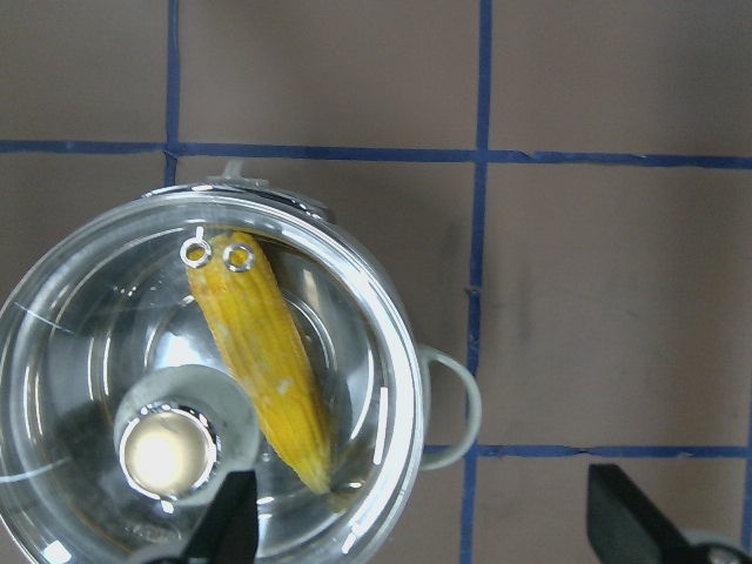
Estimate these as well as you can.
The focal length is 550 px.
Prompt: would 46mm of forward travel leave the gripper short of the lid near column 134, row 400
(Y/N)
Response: Y

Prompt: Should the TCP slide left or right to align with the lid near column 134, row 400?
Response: left

